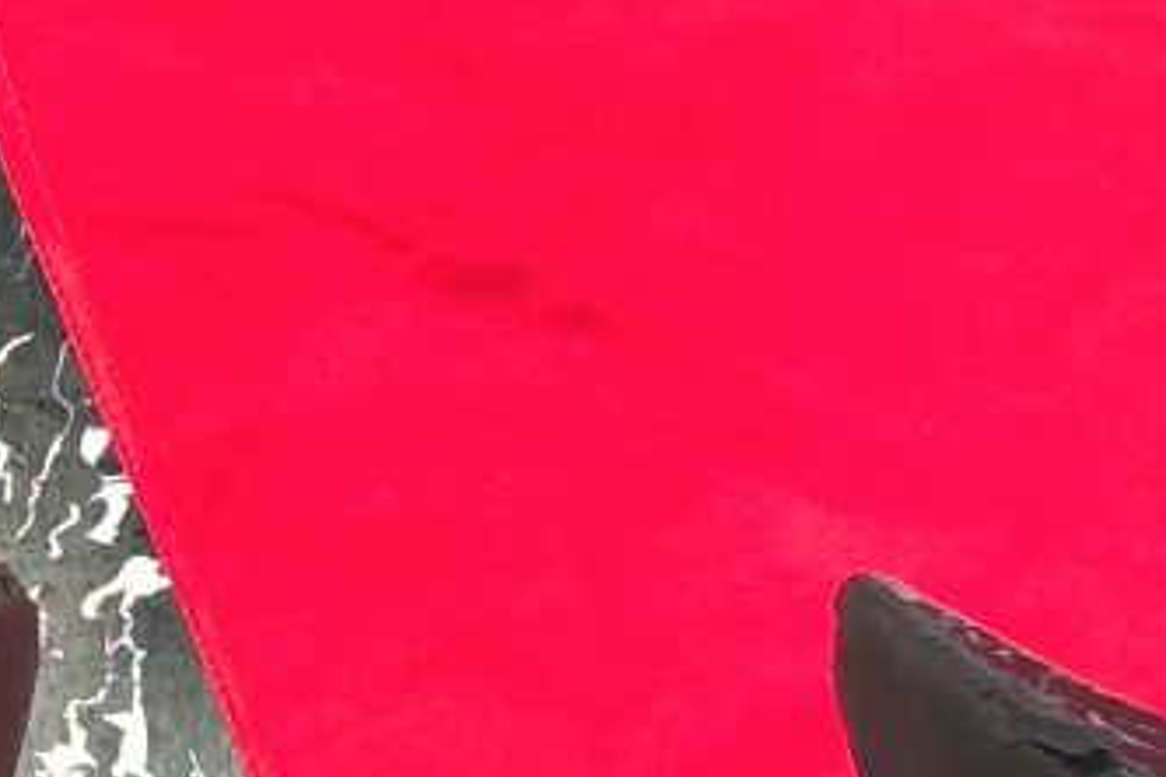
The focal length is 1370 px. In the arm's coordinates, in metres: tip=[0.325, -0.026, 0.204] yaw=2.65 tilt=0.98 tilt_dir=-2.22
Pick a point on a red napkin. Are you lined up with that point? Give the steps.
Red napkin: at (964, 134)
Going straight down, the gripper lands at: (274, 573)
Offset right in the image ≈ 0.191 m
Offset up in the image ≈ 0.125 m
Image right, in the arm's axes = (cos(yaw), sin(yaw)) = (cos(2.65), sin(2.65)) = (-0.882, 0.472)
Image up, in the arm's axes = (-sin(yaw), cos(yaw)) = (-0.472, -0.882)
Move = offset right · image right + offset up · image up = 0.191 · (-0.882, 0.472) + 0.125 · (-0.472, -0.882) = (-0.227, -0.020) m
Goal = tip + move = (0.325, -0.026) + (-0.227, -0.020) = (0.098, -0.046) m
Distance to move = √((-0.227)² + (-0.020)²) = 0.228 m
Lined up (within 0.02 m)? 0.228 ≥ 0.02, so no
